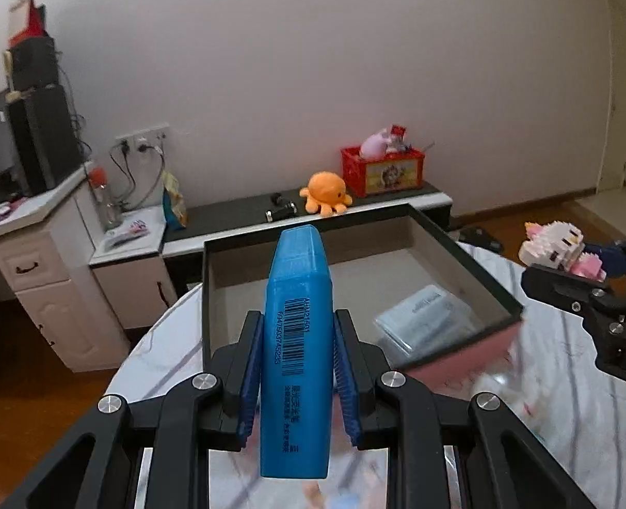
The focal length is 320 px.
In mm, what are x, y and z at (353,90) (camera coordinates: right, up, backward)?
(188, 722, -1275)

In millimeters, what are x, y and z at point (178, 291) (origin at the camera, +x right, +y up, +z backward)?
(-516, -148, -1146)

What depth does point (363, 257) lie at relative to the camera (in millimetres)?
426

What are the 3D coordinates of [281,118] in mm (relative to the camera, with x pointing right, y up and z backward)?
(-129, 577, -1261)

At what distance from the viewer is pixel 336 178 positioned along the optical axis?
3.909ft

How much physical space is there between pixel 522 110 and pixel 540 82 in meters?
0.292

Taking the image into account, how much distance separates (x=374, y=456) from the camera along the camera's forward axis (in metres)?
0.209

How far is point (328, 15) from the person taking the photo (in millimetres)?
1065

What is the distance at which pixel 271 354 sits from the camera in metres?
0.100

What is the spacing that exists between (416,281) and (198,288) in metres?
0.282

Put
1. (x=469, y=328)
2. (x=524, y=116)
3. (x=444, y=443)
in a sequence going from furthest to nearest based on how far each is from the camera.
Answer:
(x=524, y=116) > (x=469, y=328) > (x=444, y=443)

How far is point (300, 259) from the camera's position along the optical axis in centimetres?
12.3

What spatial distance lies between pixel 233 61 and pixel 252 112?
23.7cm

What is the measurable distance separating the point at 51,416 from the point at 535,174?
3.141 m

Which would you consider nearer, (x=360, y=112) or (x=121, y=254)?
(x=121, y=254)

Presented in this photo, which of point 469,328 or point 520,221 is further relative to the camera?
point 520,221

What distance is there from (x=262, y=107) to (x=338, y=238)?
1023mm

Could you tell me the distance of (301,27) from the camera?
1070mm

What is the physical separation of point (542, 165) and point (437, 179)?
1057 mm

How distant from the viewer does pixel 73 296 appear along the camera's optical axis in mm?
849

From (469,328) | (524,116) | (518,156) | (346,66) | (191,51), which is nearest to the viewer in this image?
(469,328)

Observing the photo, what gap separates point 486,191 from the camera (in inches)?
70.85

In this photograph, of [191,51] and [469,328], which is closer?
[469,328]
